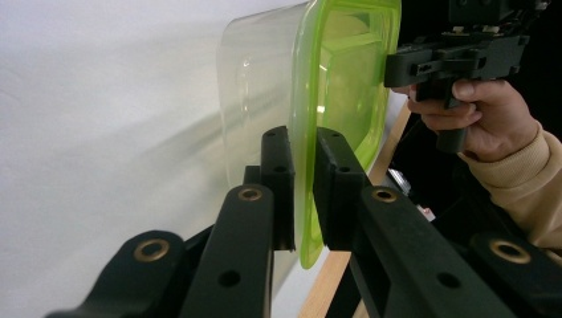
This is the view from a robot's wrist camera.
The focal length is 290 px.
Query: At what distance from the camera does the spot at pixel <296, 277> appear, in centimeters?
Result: about 16.7 cm
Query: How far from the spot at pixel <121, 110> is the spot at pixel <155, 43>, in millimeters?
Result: about 54 mm
